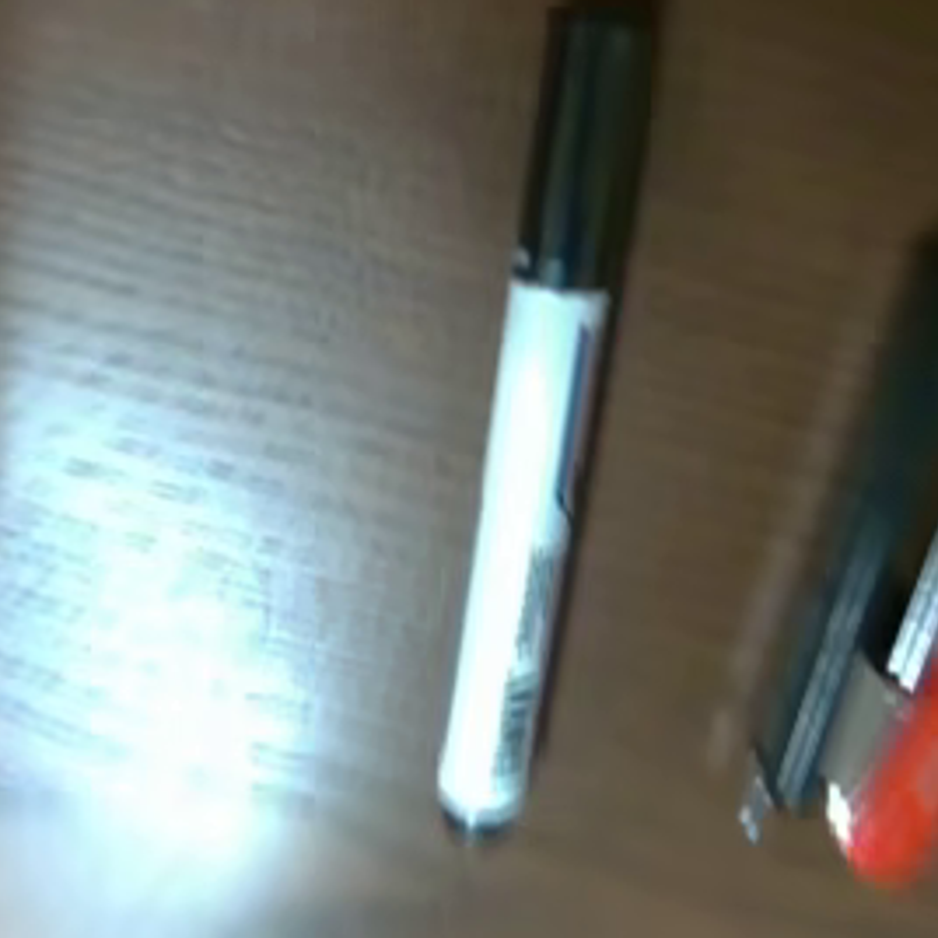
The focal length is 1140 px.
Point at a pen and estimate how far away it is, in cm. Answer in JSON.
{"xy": [586, 162], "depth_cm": 16.0}
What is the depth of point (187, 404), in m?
0.191
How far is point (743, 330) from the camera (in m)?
0.179
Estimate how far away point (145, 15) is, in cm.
16.9
